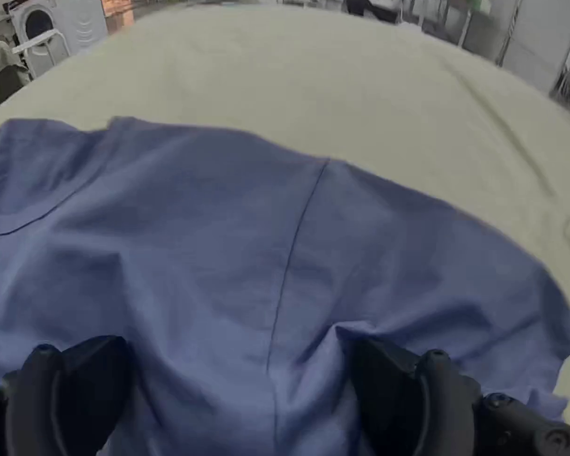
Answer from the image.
How far away does the spot at (226, 107) sit from the point where this was shot?
A: 19.8 centimeters B: 4.6 centimeters C: 7.4 centimeters D: 12.2 centimeters
Answer: A: 19.8 centimeters
How far is the spot at (443, 38) to the spot at (420, 286)?
A: 257.4 centimeters B: 485.1 centimeters
Answer: B: 485.1 centimeters
I'd like to know the distance between the spot at (227, 110) and the spot at (331, 274).
A: 15.7 centimeters B: 8.9 centimeters
Answer: A: 15.7 centimeters
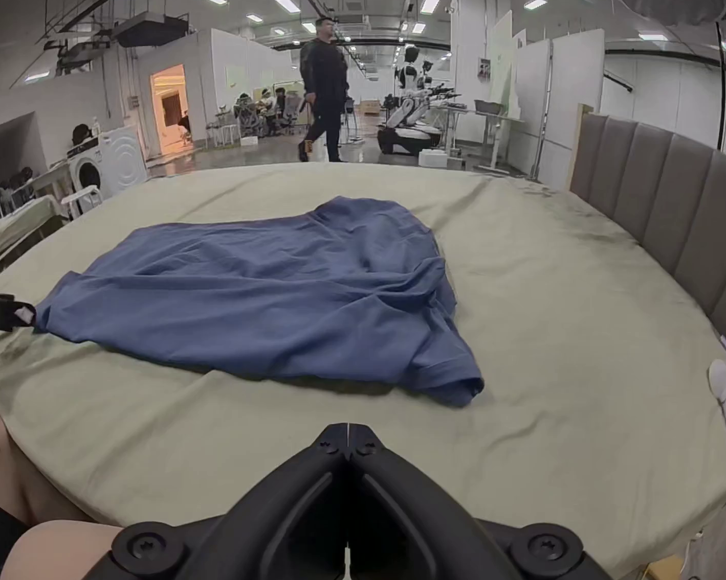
How far away does the spot at (206, 278) sit from the point where this was shot?
A: 244.8 centimeters B: 33.6 centimeters C: 65.2 centimeters D: 126.3 centimeters
Answer: B: 33.6 centimeters
How far is the spot at (376, 234) to the spot at (538, 254)?
A: 29.7 centimeters B: 20.7 centimeters
Answer: A: 29.7 centimeters
I'd like to know the distance between the spot at (286, 341) and the spot at (253, 465).
A: 11.5 centimeters B: 7.3 centimeters
Answer: A: 11.5 centimeters
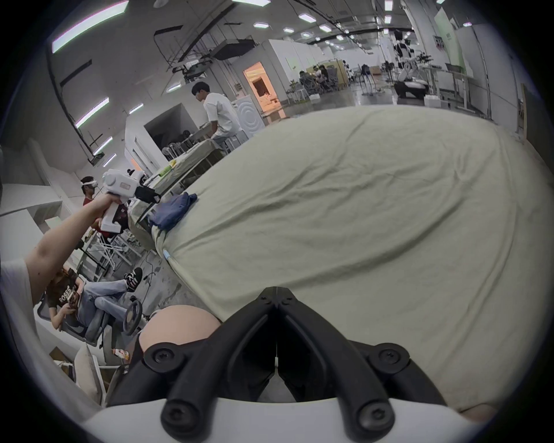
How far away does the spot at (407, 145) sit from the point where this was shot?
A: 19.5 centimeters B: 32.4 centimeters
Answer: B: 32.4 centimeters
How far is the spot at (166, 135) to the spot at (417, 251)?
A: 174.7 centimeters B: 383.4 centimeters C: 841.4 centimeters
Answer: C: 841.4 centimeters
I'd like to know the distance between the spot at (407, 145) and the spot at (279, 270).
A: 46.2 centimeters B: 32.8 centimeters
Answer: A: 46.2 centimeters
